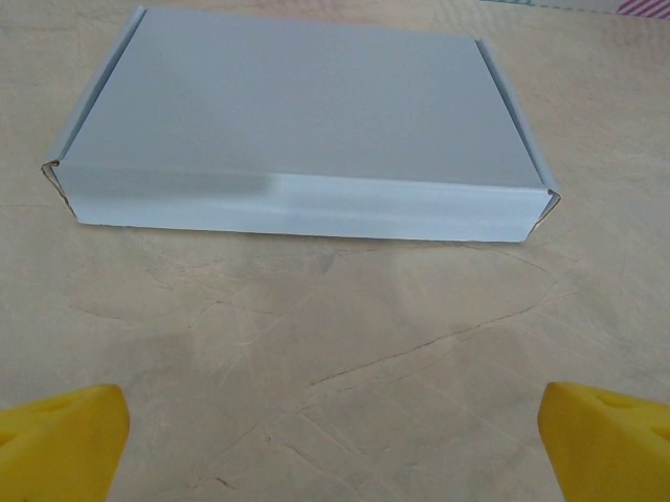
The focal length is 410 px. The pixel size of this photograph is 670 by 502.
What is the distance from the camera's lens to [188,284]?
0.162m

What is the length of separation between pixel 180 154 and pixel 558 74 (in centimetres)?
27.5

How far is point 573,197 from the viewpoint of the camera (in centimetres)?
21.5

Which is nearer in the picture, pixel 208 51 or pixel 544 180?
pixel 544 180

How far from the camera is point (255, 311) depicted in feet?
0.519

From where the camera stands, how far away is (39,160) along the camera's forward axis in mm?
194

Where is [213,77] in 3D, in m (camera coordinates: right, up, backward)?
(-0.055, 0.083, -0.194)

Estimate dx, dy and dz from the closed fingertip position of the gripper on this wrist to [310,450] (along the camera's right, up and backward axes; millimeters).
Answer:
(-7, -28, -38)

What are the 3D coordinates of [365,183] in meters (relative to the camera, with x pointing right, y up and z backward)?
(0.014, 0.027, -0.162)

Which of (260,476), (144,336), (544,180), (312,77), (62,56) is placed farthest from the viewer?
(62,56)

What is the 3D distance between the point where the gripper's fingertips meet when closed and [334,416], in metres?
0.049

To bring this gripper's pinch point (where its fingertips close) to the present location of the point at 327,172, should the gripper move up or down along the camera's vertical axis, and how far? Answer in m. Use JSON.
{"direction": "up", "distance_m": 0.067}

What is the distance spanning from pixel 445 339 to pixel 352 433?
0.051m

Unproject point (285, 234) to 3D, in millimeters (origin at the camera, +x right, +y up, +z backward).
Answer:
(-19, 8, -182)

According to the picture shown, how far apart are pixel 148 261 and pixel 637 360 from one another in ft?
0.655

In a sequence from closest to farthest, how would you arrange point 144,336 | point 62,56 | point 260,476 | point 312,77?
1. point 260,476
2. point 144,336
3. point 312,77
4. point 62,56

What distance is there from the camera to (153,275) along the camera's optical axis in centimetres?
16.3

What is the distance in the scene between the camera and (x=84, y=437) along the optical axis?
7.9cm

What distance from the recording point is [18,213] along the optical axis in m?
0.174

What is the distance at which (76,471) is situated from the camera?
7.7cm

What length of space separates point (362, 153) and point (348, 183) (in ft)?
0.059

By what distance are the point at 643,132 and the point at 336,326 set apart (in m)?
0.245

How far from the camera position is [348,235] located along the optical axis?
0.181 metres

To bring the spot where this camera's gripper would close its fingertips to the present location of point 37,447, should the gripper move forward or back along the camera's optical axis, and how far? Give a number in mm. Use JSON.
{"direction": "back", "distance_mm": 26}

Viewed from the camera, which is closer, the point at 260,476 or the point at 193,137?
the point at 260,476

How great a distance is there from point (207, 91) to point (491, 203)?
13.5 centimetres

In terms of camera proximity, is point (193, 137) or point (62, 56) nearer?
point (193, 137)
